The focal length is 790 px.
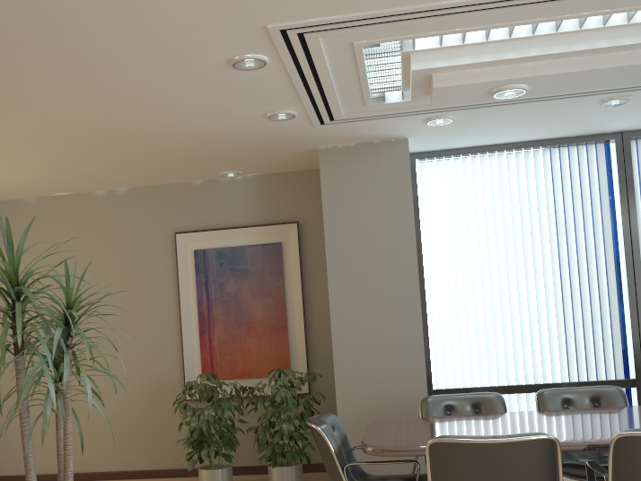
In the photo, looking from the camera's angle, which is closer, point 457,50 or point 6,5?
point 6,5

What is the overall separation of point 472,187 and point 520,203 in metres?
0.47

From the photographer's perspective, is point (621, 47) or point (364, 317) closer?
point (621, 47)

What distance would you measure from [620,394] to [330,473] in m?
2.45

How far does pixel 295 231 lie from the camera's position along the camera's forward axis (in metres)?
7.98

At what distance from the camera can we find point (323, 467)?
7747 millimetres

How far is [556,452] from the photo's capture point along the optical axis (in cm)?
390

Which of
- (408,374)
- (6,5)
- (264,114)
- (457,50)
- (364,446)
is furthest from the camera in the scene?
(408,374)

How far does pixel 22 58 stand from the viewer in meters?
4.38

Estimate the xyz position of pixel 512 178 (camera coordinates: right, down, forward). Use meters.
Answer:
(1.81, -0.58, 7.70)

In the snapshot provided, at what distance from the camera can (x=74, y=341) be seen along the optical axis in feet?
26.8

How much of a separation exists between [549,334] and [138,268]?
414 centimetres

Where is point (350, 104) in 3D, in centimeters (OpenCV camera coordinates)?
(21, -98, 586)

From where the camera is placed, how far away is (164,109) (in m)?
5.57

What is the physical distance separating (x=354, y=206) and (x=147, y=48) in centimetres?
304

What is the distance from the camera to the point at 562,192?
7674 mm

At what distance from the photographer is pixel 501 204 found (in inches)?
302

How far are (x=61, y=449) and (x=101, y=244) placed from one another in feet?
16.6

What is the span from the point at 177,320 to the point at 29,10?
15.5 ft

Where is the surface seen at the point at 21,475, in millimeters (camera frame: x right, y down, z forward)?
(-3170, 2490, 8090)

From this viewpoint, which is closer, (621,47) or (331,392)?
(621,47)

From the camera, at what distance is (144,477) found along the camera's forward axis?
793cm

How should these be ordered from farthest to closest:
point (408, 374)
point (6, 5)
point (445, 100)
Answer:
1. point (408, 374)
2. point (445, 100)
3. point (6, 5)
